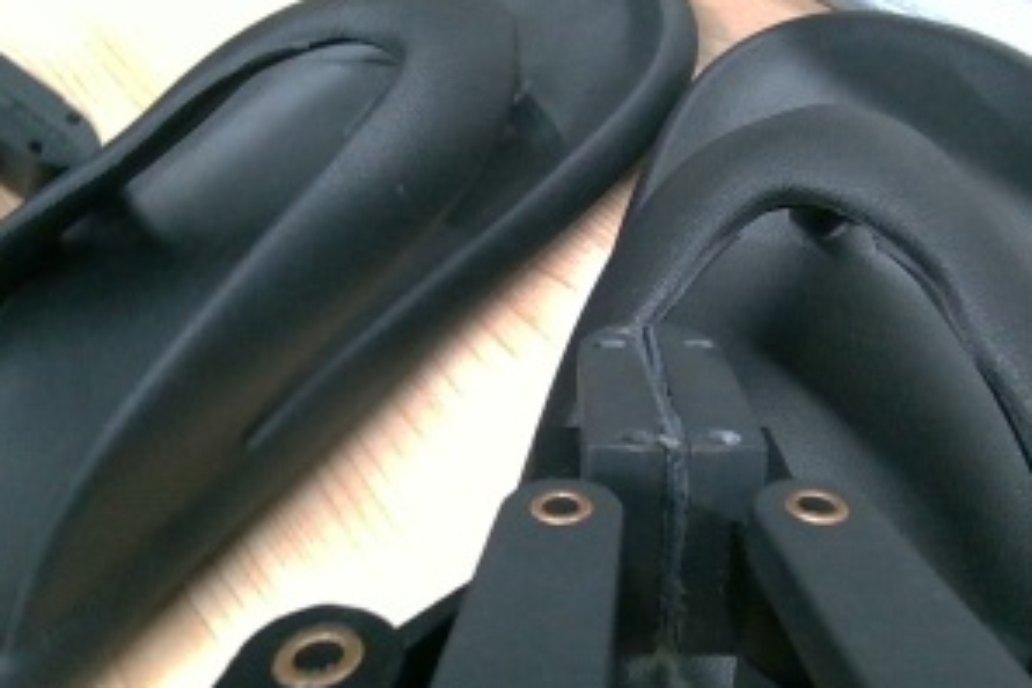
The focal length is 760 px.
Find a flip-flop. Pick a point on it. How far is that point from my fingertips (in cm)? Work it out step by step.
Where the fingertips would meet: at (641, 404), depth ≈ 11.2 cm
Flip-flop: at (196, 401), depth ≈ 15.4 cm
Forward = object depth - fingertip depth = 15.4 - 11.2 = 4.2 cm
Right of the fingertips ≈ -8.8 cm
Down from the fingertips ≈ 0.3 cm
Total distance = √(forward² + right² + down²) = √(4.2² + (-8.8)² + 0.3²) = 9.8 cm
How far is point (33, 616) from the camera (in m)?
0.139
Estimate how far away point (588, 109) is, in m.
0.195
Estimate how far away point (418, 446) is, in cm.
17.8
